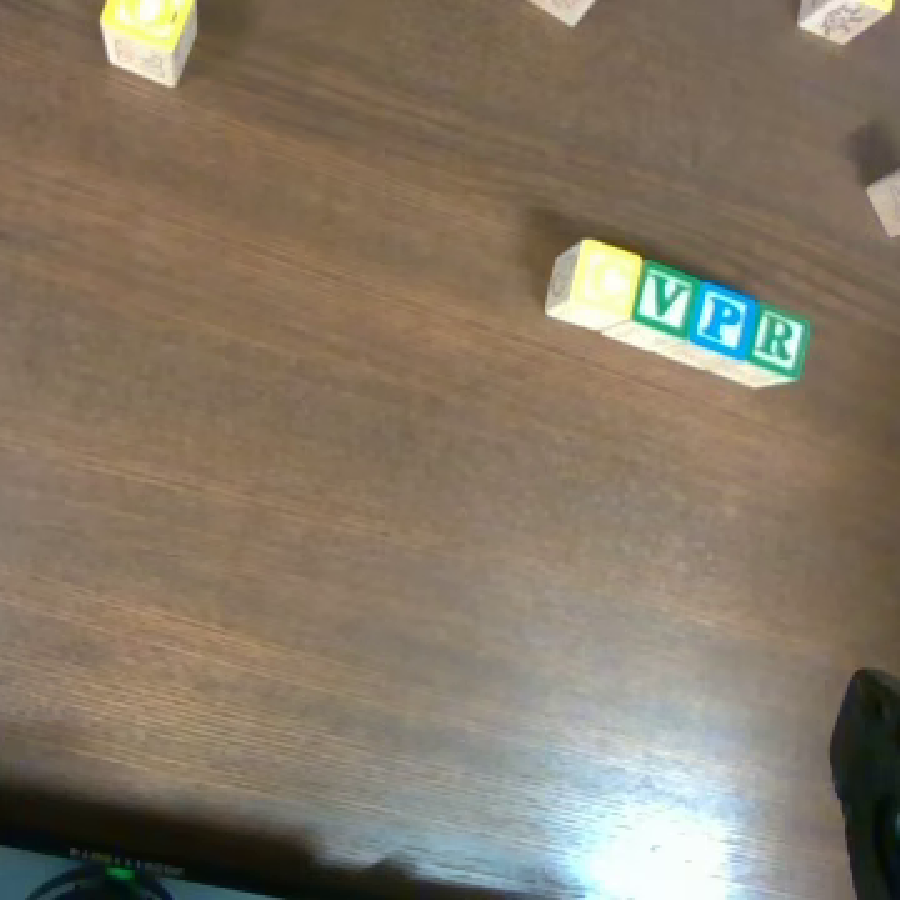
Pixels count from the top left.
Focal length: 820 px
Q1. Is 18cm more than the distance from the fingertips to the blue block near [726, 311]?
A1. Nope

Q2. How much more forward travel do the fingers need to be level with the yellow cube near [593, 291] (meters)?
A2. 0.285m

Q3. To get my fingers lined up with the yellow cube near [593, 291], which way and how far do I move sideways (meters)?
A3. Right: 0.092m

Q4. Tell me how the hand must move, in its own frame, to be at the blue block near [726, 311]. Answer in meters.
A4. Right: 0.156m, down: 0.034m and forward: 0.293m

